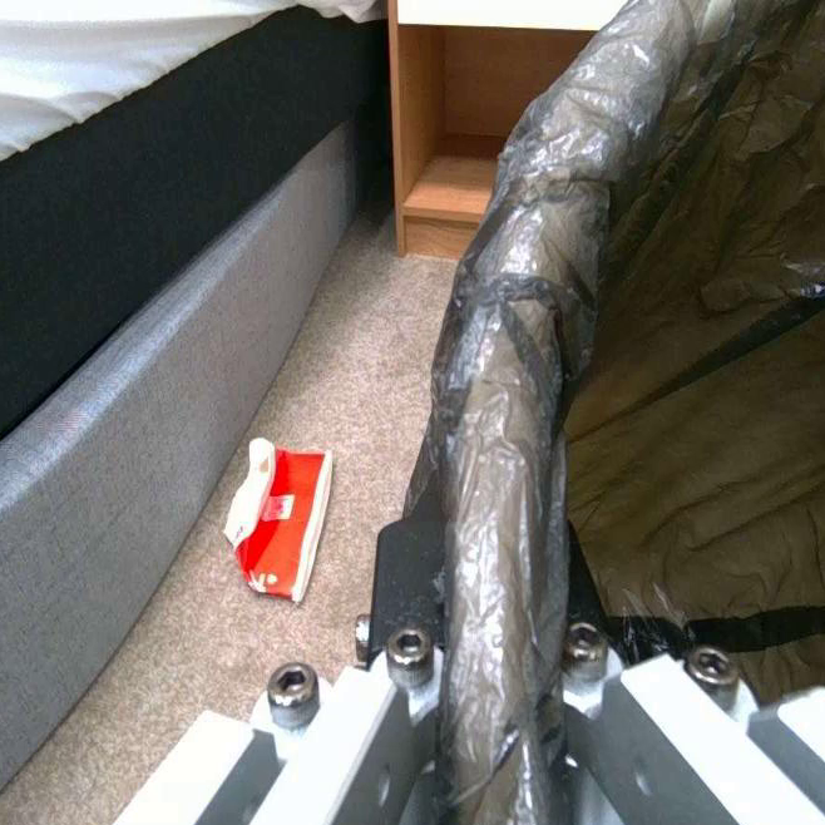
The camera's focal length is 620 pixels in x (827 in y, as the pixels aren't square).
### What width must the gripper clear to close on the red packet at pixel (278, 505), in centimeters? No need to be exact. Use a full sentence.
The width across the red packet at pixel (278, 505) works out to 10 cm.

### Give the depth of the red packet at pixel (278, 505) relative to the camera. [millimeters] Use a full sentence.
The z-distance from the camera to the red packet at pixel (278, 505) is 653 mm.

